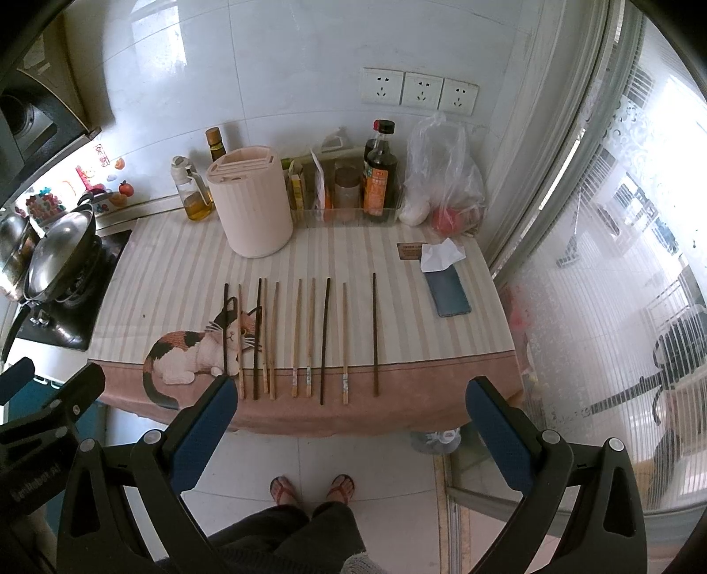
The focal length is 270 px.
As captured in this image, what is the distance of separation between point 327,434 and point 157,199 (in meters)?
0.76

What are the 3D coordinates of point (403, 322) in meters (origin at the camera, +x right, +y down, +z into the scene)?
(0.090, 0.042, 0.495)

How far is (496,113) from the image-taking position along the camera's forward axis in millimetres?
456

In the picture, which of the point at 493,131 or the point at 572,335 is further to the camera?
the point at 493,131

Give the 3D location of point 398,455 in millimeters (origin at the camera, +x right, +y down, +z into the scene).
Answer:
(185, 664, 1008)

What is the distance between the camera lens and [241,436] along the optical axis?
1000 millimetres

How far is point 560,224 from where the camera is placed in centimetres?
45.3

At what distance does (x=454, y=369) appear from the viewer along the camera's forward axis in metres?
0.45

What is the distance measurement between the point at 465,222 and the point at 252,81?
1.850 feet

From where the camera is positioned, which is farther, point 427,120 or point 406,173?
point 406,173

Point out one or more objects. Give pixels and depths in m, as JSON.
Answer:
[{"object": "dark phone", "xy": [450, 291], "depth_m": 0.523}, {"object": "crumpled tissue", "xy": [439, 256], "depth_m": 0.544}]

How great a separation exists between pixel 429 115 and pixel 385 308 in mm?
444

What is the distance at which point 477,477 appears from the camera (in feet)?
2.41

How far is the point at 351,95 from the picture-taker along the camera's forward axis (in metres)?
0.45

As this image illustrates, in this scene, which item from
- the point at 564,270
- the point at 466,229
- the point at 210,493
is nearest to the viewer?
the point at 564,270

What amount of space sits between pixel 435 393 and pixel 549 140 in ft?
1.76

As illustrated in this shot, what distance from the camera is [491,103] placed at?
448mm

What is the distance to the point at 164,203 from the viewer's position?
0.61 meters
